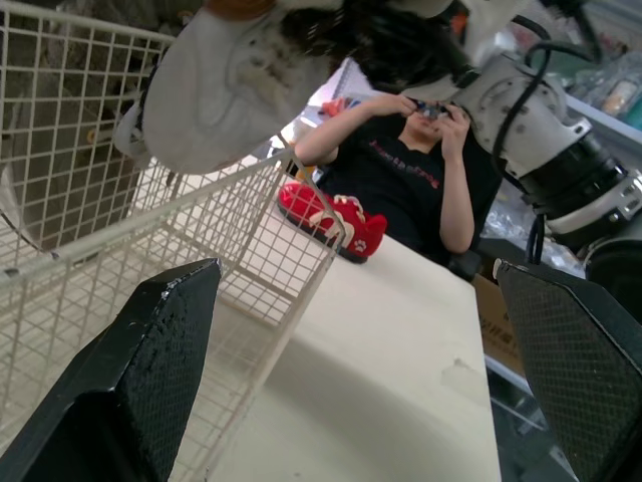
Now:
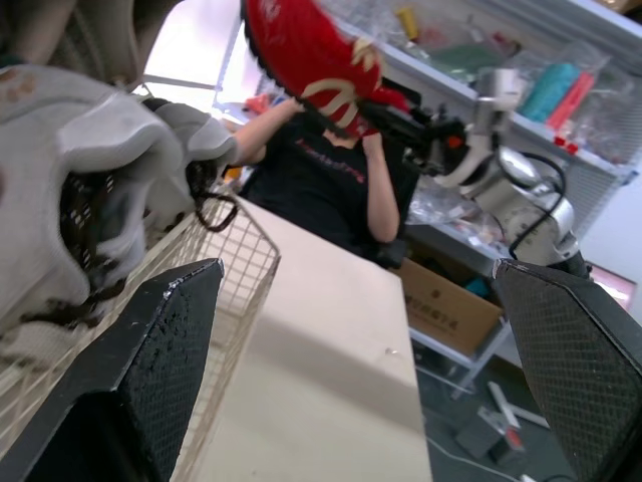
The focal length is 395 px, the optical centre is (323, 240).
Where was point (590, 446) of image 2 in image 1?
on the gripper
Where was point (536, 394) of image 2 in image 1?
on the gripper
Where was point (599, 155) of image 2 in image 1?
out of view
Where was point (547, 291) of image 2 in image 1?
on the gripper
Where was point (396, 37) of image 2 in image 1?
hidden
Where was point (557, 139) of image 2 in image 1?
out of view
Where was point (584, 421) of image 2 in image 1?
on the gripper
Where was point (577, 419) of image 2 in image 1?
on the gripper
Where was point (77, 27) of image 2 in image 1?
out of view
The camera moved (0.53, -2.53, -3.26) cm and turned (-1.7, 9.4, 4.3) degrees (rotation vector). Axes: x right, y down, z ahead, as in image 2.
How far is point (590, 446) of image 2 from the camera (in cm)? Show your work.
Match in image 1: it moves with the camera, so can't triangulate
Depth by eye ≈ 6.5 cm
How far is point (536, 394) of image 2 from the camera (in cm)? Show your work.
Match in image 1: it moves with the camera, so can't triangulate
Depth by eye ≈ 8.2 cm
